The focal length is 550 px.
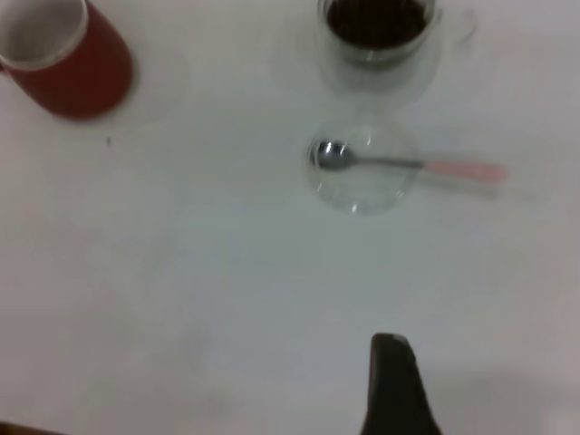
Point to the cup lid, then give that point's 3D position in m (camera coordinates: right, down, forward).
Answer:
(360, 170), at (0.060, -0.042, 0.445)

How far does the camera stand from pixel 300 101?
0.472m

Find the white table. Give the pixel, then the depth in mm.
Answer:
(199, 291), 431 mm

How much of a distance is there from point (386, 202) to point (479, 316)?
0.357 feet

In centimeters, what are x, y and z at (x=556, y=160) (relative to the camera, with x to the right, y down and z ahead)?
(20.9, -4.8, 42.9)

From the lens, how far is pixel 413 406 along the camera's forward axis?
92mm

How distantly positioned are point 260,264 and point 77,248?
0.153 m

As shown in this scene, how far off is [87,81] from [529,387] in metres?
0.391

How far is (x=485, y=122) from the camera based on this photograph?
446 mm

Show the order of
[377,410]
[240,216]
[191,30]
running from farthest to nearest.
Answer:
[191,30], [240,216], [377,410]

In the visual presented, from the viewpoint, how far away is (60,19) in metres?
0.445

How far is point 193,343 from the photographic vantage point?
0.420 metres

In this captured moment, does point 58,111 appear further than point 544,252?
Yes

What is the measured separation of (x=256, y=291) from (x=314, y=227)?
6.7 cm

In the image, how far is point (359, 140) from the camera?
0.454 metres

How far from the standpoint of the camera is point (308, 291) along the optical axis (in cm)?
42.0

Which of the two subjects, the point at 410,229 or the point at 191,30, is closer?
the point at 410,229

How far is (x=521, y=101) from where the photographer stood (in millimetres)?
448

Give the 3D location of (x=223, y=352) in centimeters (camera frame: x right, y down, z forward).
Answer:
(-4.7, 9.8, 41.5)
